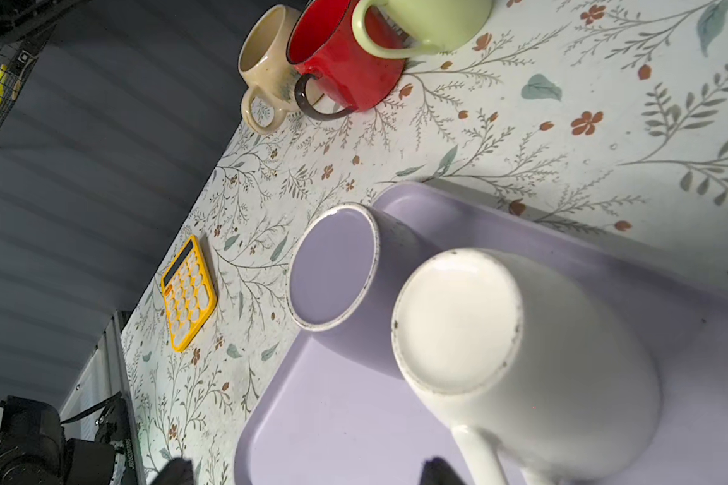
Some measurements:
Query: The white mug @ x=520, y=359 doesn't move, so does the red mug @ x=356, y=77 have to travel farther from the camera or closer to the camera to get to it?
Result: closer
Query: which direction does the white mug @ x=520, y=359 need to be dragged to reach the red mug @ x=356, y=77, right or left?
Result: left
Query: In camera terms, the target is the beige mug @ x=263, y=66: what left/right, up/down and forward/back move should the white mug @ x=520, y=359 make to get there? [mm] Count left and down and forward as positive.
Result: (+115, -209, +325)
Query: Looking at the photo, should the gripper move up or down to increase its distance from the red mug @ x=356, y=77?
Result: down
